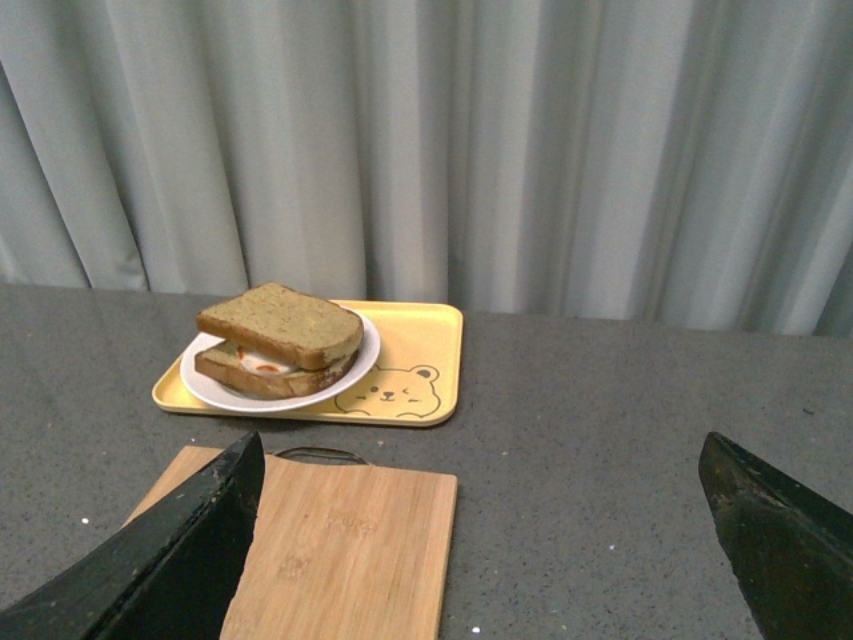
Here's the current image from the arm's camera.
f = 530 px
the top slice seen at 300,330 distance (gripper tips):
17.4 inches
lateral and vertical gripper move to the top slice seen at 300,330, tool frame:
5.3 inches left, 7.6 inches down
